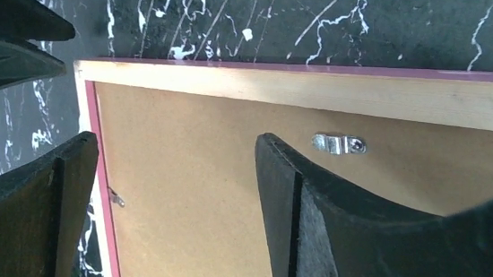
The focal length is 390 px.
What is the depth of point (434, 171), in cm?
14.2
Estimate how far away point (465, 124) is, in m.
0.119
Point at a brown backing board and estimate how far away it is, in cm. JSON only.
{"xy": [178, 135], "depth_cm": 24.4}
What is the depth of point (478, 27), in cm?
13.0
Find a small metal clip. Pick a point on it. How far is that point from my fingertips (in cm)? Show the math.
Where the fingertips would meet: pixel (173, 140), depth ~ 14.9 cm
Small metal clip: pixel (340, 144), depth ~ 16.6 cm
Forward = object depth - fingertip depth = 16.6 - 14.9 = 1.7 cm
Right of the fingertips ~ 7.0 cm
Down from the fingertips ~ 0.4 cm
Straight-line distance = sqrt(forward**2 + right**2 + down**2) = sqrt(1.7**2 + 7.0**2 + 0.4**2) = 7.2 cm
